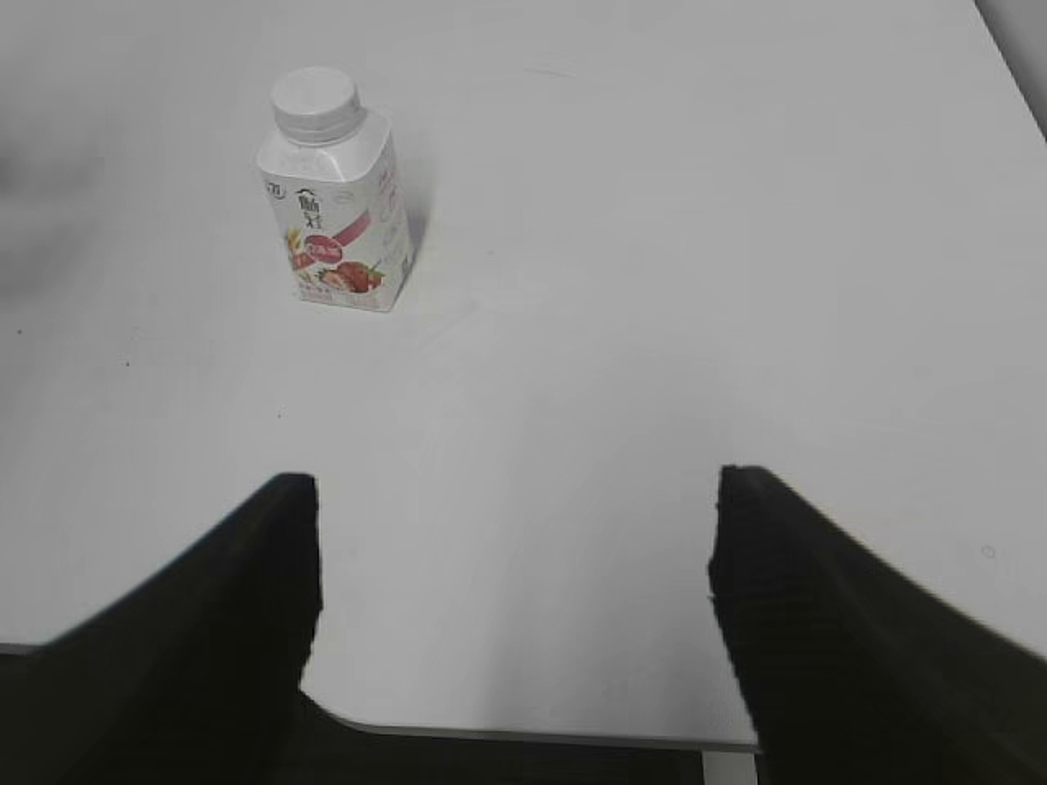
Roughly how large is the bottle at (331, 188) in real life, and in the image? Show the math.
Real size ≈ 13.0 cm
Endpoints: (309, 67), (354, 308)
Size in pixels = √((354 - 309)² + (308 - 67)²) = 245 px
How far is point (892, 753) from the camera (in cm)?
6.9
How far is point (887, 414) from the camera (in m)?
0.402
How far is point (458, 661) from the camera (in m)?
0.341
